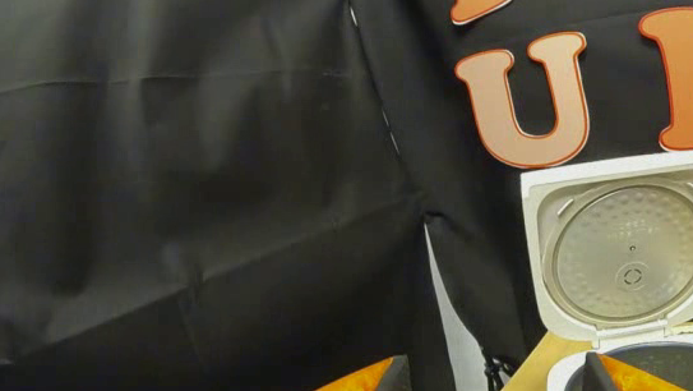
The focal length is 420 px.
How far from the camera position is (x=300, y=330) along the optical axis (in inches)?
31.35

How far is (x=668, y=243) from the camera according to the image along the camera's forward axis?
0.341 meters

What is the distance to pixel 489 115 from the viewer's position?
3.030ft

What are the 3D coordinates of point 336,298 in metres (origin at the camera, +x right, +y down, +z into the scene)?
(-0.032, 0.256, 0.889)

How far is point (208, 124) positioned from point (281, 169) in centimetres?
19.5

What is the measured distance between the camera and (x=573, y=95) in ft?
2.356

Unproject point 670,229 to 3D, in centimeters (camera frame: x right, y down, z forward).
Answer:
(34.1, 4.3, 33.4)

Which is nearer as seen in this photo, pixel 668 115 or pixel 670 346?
pixel 670 346

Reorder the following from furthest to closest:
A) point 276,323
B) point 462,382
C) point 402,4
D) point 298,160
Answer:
1. point 462,382
2. point 402,4
3. point 298,160
4. point 276,323

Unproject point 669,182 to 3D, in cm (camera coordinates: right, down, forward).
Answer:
(31.6, -1.7, 31.1)

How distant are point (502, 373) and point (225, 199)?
108.6 centimetres

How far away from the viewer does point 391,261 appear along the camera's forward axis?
1056 millimetres

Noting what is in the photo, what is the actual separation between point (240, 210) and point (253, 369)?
13.26 inches

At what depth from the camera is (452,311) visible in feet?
3.997

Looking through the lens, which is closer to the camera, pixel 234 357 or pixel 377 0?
pixel 234 357

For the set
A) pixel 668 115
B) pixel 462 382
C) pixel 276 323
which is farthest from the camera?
pixel 462 382

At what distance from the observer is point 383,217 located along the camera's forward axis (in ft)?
3.513

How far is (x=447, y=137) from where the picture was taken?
1.077 metres

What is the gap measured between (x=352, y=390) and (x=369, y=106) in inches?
42.25

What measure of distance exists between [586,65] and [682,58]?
8.01 inches

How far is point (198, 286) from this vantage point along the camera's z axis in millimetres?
669

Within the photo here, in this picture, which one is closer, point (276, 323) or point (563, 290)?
point (563, 290)

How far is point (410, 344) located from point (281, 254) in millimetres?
515
